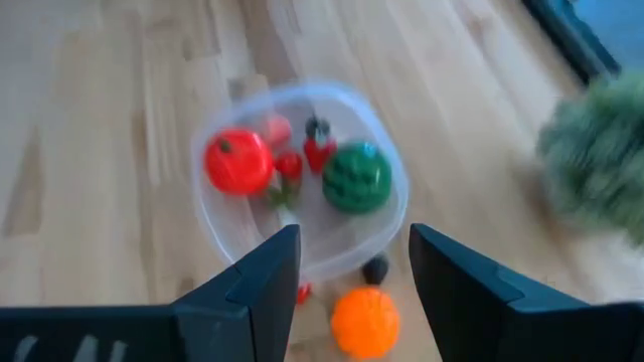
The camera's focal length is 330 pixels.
the tupperware at (387, 236) axial distance ahead of gripper = 0.170 m
the orange ball at (366, 321) left/right of gripper = right
end effector lateral offset to the tupperware at (387, 236) = 0.045 m right
viewer distance to the orange ball at (366, 321) = 0.243 m
